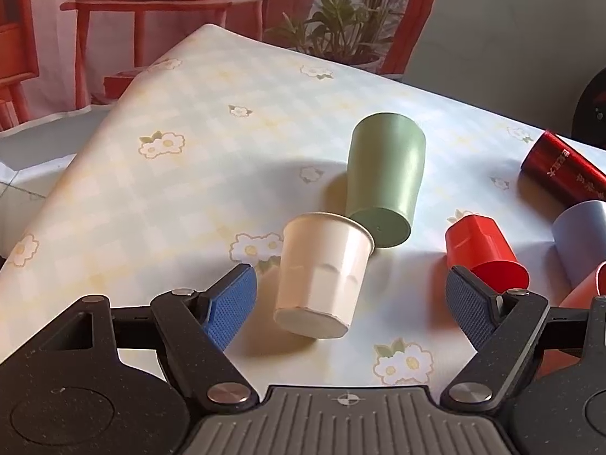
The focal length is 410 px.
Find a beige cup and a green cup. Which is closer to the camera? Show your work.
Beige cup: pixel (328, 248), depth ~ 24.5 cm
Green cup: pixel (389, 147), depth ~ 33.5 cm
Comparison: 24.5 < 33.5
Closer to the camera: beige cup
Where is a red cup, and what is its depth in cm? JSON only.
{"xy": [477, 246], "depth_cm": 29.2}
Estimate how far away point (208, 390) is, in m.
0.060
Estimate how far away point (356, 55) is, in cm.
108.0
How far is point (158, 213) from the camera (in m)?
0.292
